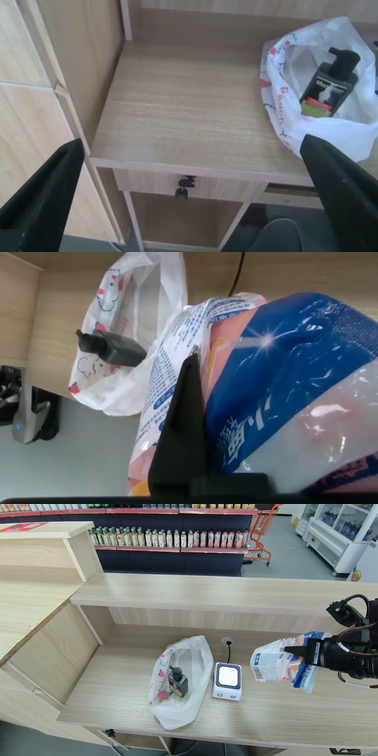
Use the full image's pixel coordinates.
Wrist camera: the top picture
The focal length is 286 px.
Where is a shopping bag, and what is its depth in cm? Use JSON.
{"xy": [290, 121], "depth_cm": 42.7}
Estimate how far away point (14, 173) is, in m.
0.663
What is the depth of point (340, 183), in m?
0.100
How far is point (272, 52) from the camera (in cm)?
55.0
